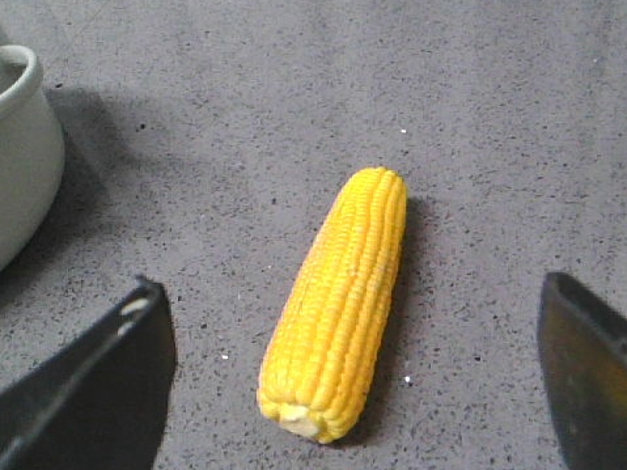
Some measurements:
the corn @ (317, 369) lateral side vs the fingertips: Left.
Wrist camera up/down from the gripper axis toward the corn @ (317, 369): Down.
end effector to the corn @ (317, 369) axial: 13cm.
